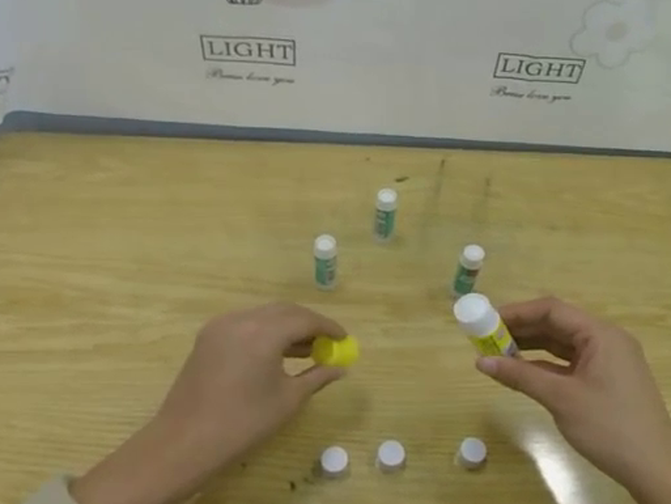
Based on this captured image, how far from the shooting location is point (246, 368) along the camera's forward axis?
392 millimetres

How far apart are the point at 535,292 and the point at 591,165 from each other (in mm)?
210

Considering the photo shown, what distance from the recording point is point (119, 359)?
58.5 cm

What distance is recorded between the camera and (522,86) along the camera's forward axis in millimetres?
656

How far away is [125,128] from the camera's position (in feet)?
2.392

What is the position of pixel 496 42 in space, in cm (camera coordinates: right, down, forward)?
(16.0, -23.0, 62.0)

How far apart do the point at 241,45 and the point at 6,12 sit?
20.4 centimetres

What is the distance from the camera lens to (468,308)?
16.24 inches

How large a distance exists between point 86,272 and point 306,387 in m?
0.285

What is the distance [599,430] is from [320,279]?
28.6cm

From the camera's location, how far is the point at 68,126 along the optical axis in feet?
2.400

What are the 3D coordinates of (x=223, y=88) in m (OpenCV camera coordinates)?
(-0.115, -0.188, 0.674)

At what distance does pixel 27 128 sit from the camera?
2.432 feet

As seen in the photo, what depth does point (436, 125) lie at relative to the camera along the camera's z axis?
0.708m

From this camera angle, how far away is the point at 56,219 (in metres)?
0.661

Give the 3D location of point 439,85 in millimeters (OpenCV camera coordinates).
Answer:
(109, -193, 666)
